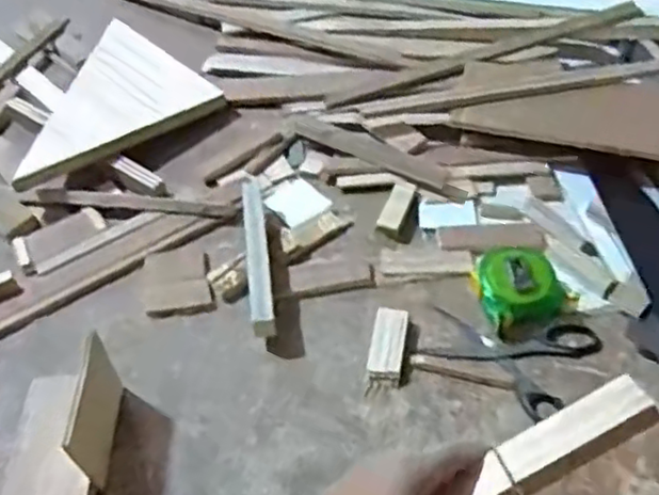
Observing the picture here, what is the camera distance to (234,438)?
0.547m

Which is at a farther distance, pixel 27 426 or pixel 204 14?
pixel 204 14

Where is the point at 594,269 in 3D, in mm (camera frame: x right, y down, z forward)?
(242, 20, 626)

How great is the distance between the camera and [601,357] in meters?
0.578

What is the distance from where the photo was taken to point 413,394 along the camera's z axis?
22.14 inches

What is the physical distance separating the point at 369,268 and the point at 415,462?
11.16 inches

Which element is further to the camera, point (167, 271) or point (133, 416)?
point (167, 271)

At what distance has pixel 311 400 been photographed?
0.567 m

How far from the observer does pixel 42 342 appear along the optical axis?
61.6 cm

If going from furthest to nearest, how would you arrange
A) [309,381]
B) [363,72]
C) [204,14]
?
1. [204,14]
2. [363,72]
3. [309,381]

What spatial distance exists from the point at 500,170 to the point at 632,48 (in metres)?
0.255

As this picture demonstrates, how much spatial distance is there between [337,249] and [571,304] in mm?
219

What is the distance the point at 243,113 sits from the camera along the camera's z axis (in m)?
0.798

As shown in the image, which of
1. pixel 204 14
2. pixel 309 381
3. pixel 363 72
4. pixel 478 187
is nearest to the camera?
pixel 309 381

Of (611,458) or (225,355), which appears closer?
(611,458)

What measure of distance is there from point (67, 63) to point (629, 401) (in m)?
0.803

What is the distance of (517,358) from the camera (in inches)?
22.79

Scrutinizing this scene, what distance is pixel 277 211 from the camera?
2.299 feet

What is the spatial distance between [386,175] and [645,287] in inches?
10.57

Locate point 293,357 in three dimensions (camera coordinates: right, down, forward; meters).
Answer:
(-0.031, 0.095, 0.591)

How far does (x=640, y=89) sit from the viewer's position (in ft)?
2.434

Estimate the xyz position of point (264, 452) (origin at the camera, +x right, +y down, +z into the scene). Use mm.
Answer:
(-51, 161, 539)

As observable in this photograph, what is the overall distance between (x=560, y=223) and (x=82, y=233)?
475 mm
